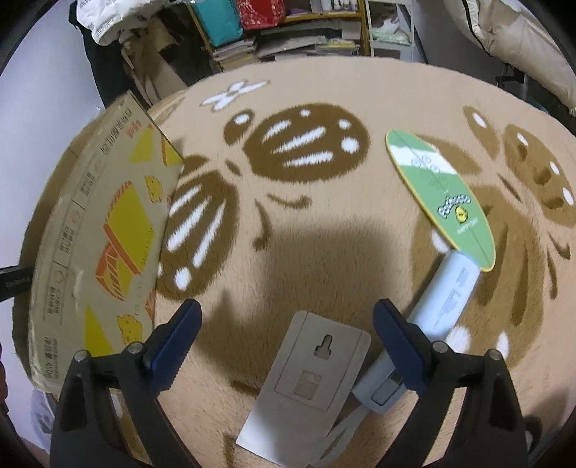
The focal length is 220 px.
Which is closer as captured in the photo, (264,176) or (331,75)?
(264,176)

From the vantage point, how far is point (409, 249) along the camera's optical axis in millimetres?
136

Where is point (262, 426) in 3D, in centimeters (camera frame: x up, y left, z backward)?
(-11.4, 1.6, -9.8)

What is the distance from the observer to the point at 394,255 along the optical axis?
13.7cm

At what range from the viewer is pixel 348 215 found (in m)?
0.156

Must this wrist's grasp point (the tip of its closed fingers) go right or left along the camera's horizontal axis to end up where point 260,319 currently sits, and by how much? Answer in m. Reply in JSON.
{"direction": "left", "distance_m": 0.020}

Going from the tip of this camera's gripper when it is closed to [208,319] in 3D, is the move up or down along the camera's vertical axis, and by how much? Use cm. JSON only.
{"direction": "down", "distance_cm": 2.3}

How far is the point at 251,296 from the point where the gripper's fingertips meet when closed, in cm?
3.2

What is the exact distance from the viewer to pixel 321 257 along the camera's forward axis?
149mm

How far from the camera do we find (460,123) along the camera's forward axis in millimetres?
168

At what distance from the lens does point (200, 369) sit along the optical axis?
0.434 feet

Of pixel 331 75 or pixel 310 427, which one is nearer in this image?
pixel 310 427

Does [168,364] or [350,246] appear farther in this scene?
[350,246]

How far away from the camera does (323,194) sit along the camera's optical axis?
0.168 metres

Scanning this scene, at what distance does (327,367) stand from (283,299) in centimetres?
5.3

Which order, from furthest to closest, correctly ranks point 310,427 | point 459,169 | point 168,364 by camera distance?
point 459,169 > point 310,427 > point 168,364

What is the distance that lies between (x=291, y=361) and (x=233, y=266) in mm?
80

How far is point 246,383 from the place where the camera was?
124mm

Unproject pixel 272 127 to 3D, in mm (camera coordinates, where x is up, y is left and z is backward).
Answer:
(114, 16, -209)

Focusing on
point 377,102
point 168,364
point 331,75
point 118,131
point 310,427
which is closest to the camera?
point 168,364

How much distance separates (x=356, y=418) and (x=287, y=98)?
1.015 ft

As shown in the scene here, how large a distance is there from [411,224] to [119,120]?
0.798ft

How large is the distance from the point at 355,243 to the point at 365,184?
0.051 meters

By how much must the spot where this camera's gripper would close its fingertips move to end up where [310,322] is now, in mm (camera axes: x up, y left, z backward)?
(-13, -12, 6)

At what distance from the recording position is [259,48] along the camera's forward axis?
0.715 m

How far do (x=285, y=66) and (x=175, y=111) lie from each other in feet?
0.670

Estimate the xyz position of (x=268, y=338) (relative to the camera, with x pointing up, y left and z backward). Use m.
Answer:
(-0.065, 0.013, -0.134)
